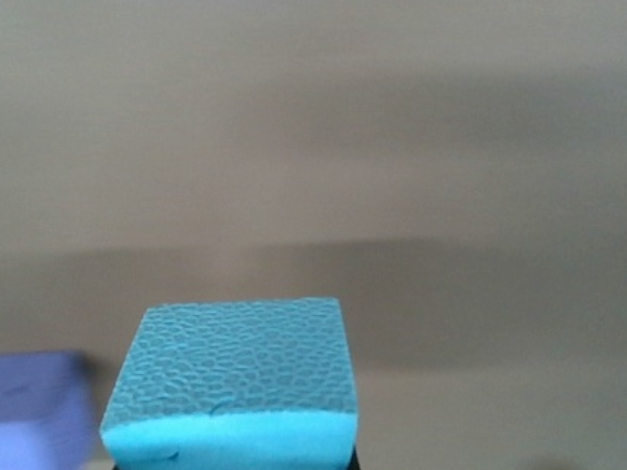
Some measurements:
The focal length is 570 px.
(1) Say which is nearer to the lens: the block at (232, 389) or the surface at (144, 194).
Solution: block at (232, 389)
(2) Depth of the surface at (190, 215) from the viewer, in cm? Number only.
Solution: 27
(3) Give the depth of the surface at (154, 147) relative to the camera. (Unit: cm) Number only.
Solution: 26
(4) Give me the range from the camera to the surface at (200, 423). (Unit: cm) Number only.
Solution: 13
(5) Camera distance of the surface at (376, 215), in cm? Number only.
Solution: 28
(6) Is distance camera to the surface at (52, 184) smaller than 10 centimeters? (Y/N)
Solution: N
